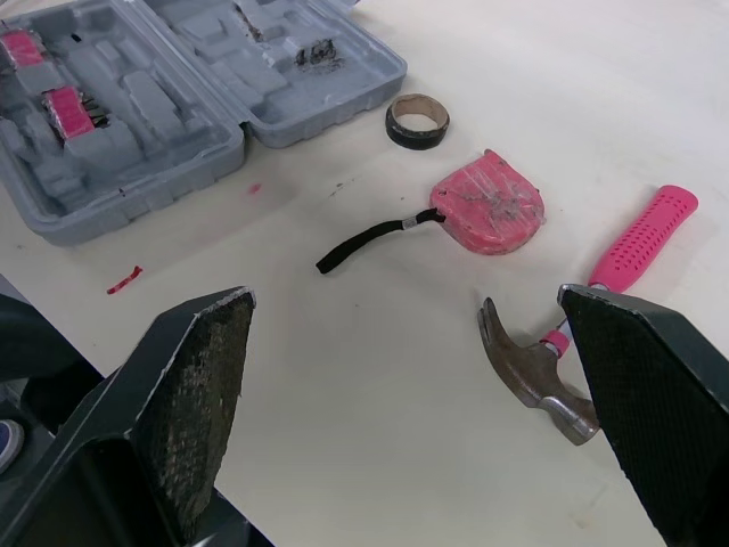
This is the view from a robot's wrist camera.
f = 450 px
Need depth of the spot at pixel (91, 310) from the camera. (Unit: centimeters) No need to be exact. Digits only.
21

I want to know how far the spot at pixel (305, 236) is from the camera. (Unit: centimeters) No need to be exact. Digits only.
25

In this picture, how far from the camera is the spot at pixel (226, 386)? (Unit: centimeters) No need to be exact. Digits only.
8

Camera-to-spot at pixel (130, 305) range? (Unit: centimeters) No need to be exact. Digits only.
22

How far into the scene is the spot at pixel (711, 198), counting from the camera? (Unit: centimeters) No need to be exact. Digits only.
29

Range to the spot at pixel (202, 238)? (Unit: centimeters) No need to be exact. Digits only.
24

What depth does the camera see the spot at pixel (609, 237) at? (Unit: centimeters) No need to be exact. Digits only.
26

